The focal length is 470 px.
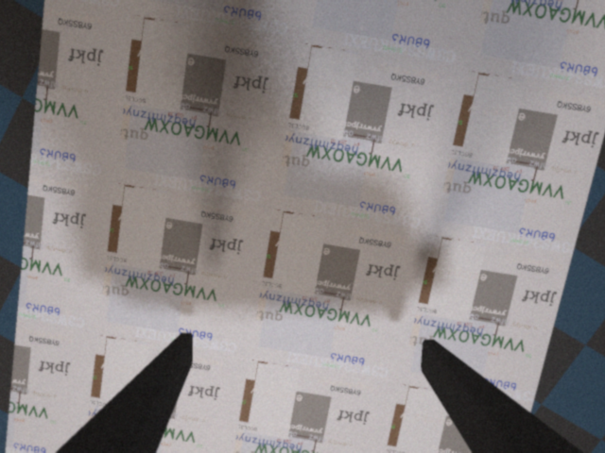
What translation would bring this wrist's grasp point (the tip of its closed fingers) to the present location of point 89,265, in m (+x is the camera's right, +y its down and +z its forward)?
(-0.085, -0.026, 0.024)

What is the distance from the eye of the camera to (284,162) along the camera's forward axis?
177mm

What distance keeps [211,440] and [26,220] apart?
0.379ft

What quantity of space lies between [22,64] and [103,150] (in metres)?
0.04

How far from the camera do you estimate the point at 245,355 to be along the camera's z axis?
18.7cm

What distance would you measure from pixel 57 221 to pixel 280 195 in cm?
8.7

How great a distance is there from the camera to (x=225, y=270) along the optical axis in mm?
182

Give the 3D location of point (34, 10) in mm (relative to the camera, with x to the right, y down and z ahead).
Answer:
(-98, -79, 165)

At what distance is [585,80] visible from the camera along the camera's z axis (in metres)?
0.18

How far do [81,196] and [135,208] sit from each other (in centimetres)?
2.1

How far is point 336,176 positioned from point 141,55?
0.09 m

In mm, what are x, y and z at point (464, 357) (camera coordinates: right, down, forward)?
(64, 52, 191)

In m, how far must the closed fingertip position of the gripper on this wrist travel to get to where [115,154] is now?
0.10

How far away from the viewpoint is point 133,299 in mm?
182

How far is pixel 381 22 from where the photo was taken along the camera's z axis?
0.17 m

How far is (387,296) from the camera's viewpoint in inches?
7.33

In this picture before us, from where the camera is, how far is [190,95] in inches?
6.75

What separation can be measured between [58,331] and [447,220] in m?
0.16

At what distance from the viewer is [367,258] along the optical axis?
184mm

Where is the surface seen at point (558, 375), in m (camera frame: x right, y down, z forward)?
(0.102, 0.059, 0.194)
